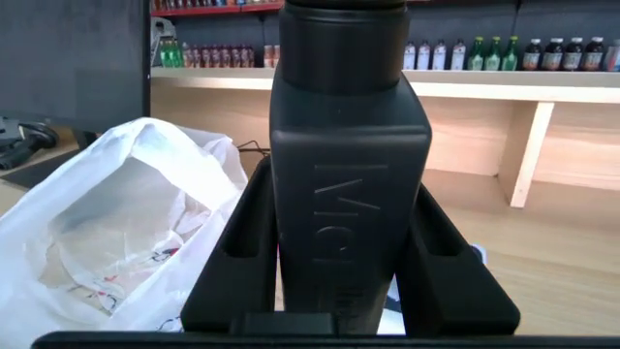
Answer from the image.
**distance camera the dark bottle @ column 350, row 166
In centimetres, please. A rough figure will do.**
~7cm

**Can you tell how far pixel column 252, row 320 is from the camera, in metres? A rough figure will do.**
~0.06m

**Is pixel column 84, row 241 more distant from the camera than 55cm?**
no

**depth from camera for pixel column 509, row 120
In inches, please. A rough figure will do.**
~19in

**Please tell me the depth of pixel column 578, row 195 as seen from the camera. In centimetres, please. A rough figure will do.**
~47cm

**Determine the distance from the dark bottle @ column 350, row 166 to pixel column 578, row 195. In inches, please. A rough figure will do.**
~22in

